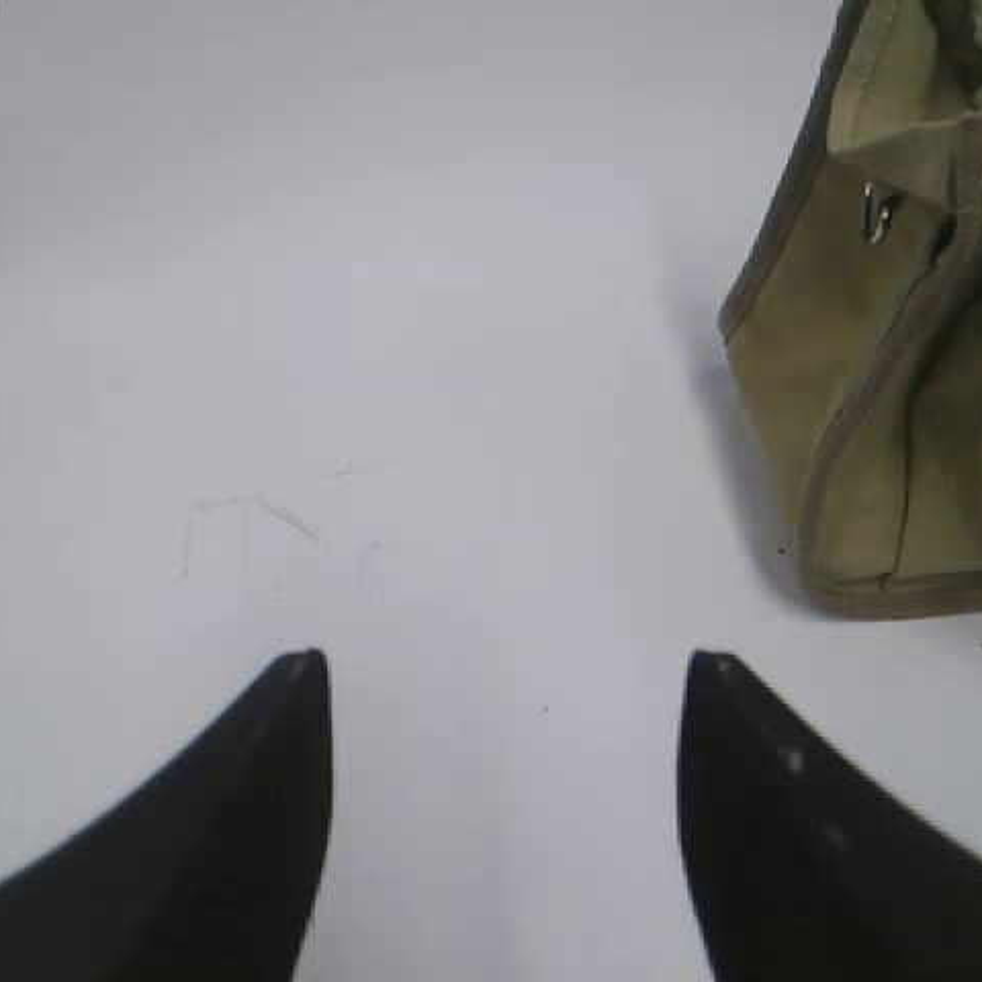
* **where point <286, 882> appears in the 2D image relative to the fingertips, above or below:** Below
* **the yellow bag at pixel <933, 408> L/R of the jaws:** Right
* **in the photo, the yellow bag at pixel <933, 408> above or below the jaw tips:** Above
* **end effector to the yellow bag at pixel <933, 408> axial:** 20.7 cm
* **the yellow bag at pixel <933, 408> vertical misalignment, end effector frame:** Down by 2.9 cm
